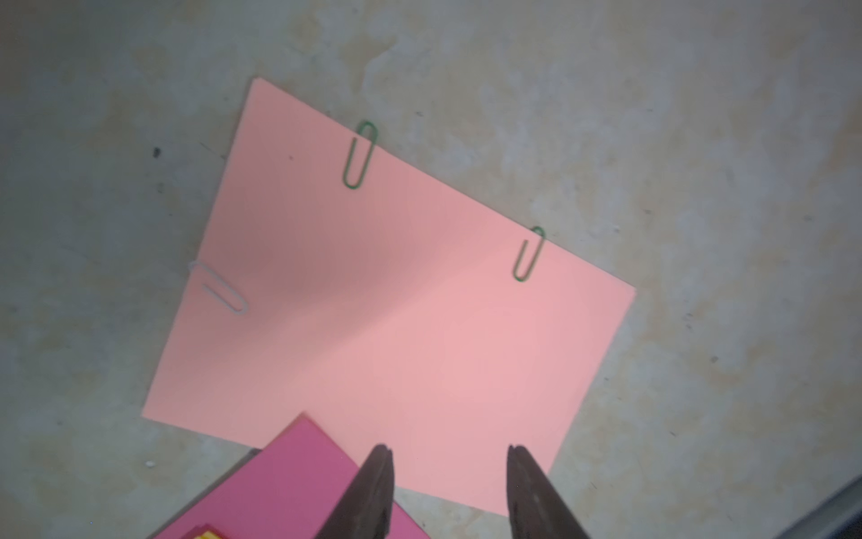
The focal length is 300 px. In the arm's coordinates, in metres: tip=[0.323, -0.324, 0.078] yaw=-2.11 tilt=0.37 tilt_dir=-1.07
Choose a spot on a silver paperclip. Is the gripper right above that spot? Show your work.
Silver paperclip: at (195, 262)
Going straight down, the gripper lands at: (418, 372)
Gap right in the image ≈ -0.095 m
Gap up in the image ≈ 0.054 m
Image right, in the arm's axes = (cos(yaw), sin(yaw)) = (cos(-2.11), sin(-2.11)) = (-0.513, -0.858)
Image up, in the arm's axes = (-sin(yaw), cos(yaw)) = (0.858, -0.513)
Move = gap right × image right + gap up × image up = -0.095 × (-0.513, -0.858) + 0.054 × (0.858, -0.513) = (0.095, 0.054) m
Goal = tip + move = (0.323, -0.324) + (0.095, 0.054) = (0.418, -0.270) m
Distance to move = √(0.095² + 0.054²) = 0.109 m
Lined up (within 0.02 m)? 0.109 ≥ 0.02, so no
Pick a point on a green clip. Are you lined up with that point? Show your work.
Green clip: at (366, 122)
Going straight down, the gripper lands at: (418, 372)
Gap right in the image ≈ -0.022 m
Gap up in the image ≈ 0.110 m
Image right, in the arm's axes = (cos(yaw), sin(yaw)) = (cos(-2.11), sin(-2.11)) = (-0.513, -0.858)
Image up, in the arm's axes = (-sin(yaw), cos(yaw)) = (0.858, -0.513)
Move = gap right × image right + gap up × image up = -0.022 × (-0.513, -0.858) + 0.110 × (0.858, -0.513) = (0.106, -0.038) m
Goal = tip + move = (0.323, -0.324) + (0.106, -0.038) = (0.429, -0.362) m
Distance to move = √(0.106² + (-0.038)²) = 0.113 m
Lined up (within 0.02 m)? 0.113 ≥ 0.02, so no
